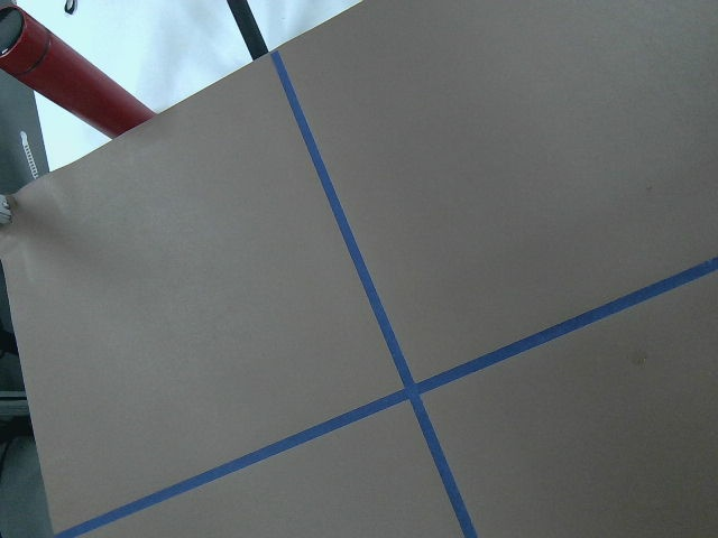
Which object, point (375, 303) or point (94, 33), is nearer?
point (375, 303)

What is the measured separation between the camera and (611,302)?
43.8 cm

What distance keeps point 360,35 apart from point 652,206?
0.334 m

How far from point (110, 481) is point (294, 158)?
1.234ft

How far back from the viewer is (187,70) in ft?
2.297

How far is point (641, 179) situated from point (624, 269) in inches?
3.20

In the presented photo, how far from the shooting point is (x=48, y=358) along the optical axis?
57.1cm

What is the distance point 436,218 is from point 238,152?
22.8 cm

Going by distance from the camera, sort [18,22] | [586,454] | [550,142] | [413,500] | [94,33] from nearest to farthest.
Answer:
[586,454], [413,500], [550,142], [18,22], [94,33]

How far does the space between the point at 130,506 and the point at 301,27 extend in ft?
1.891

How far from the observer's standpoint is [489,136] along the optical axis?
0.494 metres

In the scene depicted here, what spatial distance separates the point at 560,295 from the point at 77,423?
19.55 inches

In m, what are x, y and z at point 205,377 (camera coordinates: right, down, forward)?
(-0.153, 0.105, 0.519)

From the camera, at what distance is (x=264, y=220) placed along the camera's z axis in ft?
1.764

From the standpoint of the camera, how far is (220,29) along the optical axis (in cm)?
70.0

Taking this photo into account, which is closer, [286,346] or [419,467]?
[419,467]

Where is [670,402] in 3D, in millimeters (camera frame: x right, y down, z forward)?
(246, 104, 412)

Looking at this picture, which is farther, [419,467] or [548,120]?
[548,120]

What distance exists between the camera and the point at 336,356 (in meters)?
0.489

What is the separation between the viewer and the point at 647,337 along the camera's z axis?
1.396 feet

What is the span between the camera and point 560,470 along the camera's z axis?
1.387 feet

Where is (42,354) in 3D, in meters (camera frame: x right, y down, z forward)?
(-0.350, 0.091, 0.574)

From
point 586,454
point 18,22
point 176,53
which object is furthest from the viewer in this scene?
point 176,53
